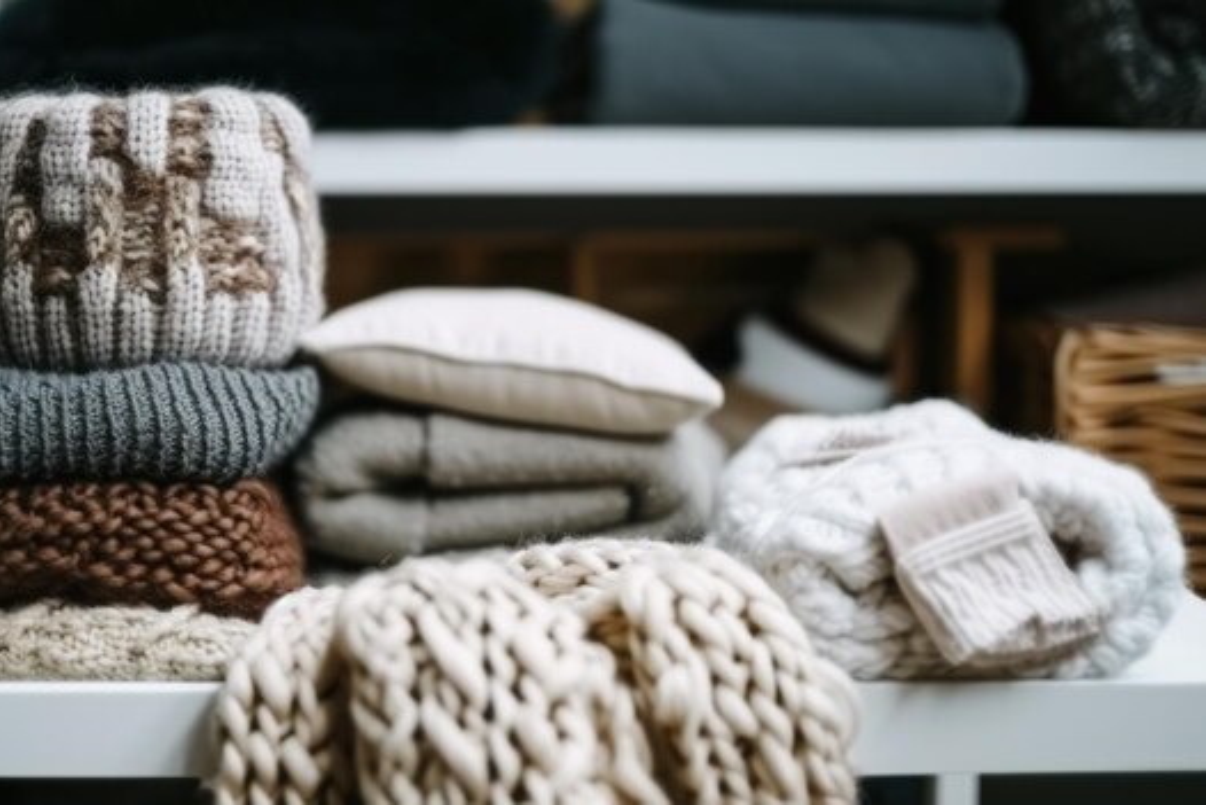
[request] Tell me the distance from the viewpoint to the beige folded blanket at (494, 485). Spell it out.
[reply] One hundred thirty-seven centimetres
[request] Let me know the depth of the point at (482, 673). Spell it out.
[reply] One hundred three centimetres
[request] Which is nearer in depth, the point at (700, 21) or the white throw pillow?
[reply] The white throw pillow
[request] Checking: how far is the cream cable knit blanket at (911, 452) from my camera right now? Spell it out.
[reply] One hundred twenty-one centimetres
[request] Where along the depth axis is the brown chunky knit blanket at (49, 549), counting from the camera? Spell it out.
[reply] One hundred eighteen centimetres
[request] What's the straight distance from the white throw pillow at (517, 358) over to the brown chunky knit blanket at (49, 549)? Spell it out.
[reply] Thirty-eight centimetres
